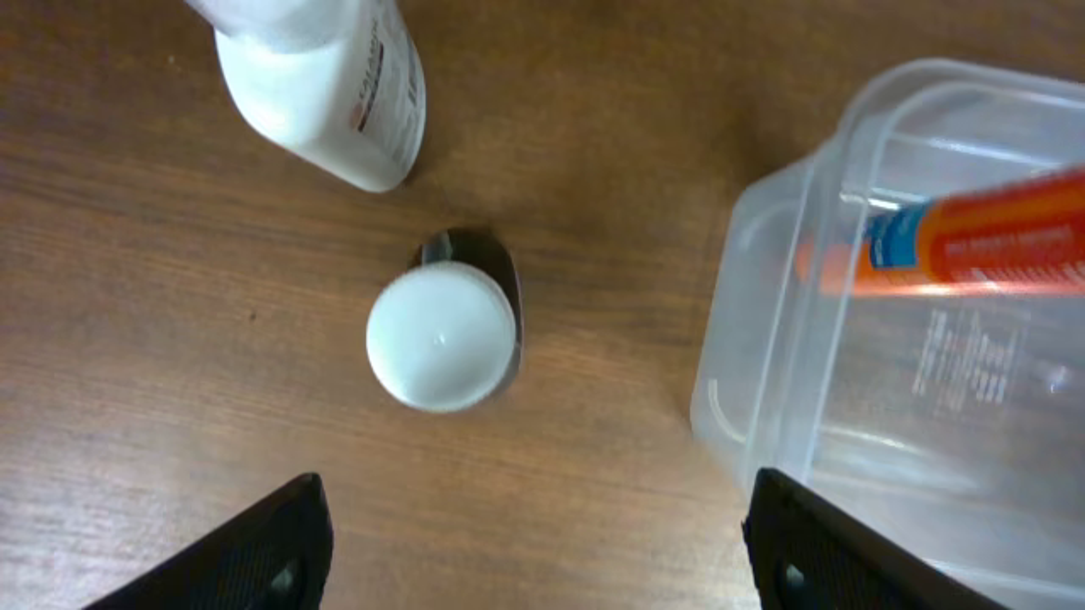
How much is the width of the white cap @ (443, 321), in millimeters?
30 mm

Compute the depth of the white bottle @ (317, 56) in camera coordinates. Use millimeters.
118 mm

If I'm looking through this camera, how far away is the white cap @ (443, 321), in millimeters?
110 mm

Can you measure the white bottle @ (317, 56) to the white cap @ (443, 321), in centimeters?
6.4 cm

